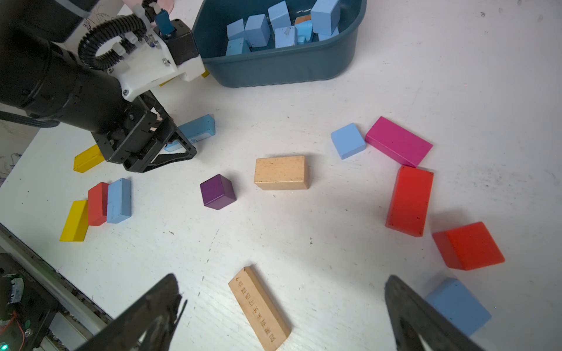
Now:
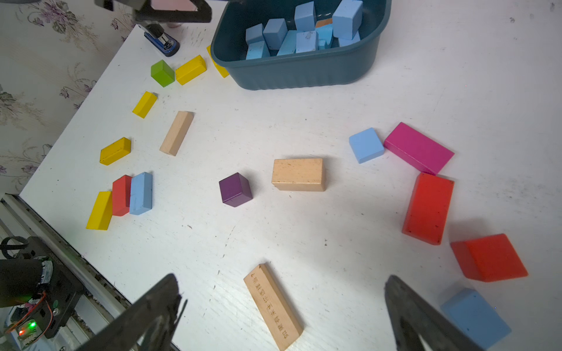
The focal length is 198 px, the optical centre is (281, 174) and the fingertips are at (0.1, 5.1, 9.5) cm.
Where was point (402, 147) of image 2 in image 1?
[383, 141]
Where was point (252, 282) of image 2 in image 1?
[237, 286]
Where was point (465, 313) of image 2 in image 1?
[448, 302]
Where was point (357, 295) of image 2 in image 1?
[343, 292]
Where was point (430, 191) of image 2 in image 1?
[411, 183]
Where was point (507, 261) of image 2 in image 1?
[485, 249]
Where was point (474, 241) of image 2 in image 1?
[455, 231]
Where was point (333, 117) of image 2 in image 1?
[315, 114]
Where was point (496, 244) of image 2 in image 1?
[474, 233]
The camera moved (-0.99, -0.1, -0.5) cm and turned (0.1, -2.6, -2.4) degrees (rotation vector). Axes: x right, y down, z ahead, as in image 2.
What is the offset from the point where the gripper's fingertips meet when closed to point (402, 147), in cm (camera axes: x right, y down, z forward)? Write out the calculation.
In image 1: (383, 141)
Lens distortion: small
With the camera's turn undone = (383, 141) rotated by (-0.1, 2.6, 2.4) degrees = (396, 145)
Shift in x = 396 - 402 = -6 px, too small to triangulate
Depth ≈ 21.7 cm
Right of the camera ≈ 13.3 cm
Down from the camera ≈ -2.8 cm
From the fingertips = (right, down, depth) - fingertips = (13.3, -2.8, 21.7) - (0.1, 5.1, 9.5) = (13.2, -7.9, 12.2) cm
Between the fingers? no
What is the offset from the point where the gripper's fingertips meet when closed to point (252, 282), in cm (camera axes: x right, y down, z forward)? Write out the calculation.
In image 1: (237, 286)
Lens distortion: small
With the camera's turn undone = (237, 286) rotated by (-0.1, 2.6, 2.4) degrees = (242, 284)
Shift in x = 242 - 252 = -10 px
Pixels from centre = 242 - 281 = -39 px
Depth = (focal length · move right - pixels from centre · move ahead) / shift = (198 · (-0.99) - (-39) · (-0.5)) / (-10) = (-196.02 - 19.5) / (-10) = -215.52 / (-10) = 21.6 cm
Right of the camera ≈ -3.2 cm
Down from the camera ≈ 11.1 cm
From the fingertips = (right, down, depth) - fingertips = (-3.2, 11.1, 21.6) - (0.1, 5.1, 9.5) = (-3.3, 6.0, 12.1) cm
Between the fingers? no
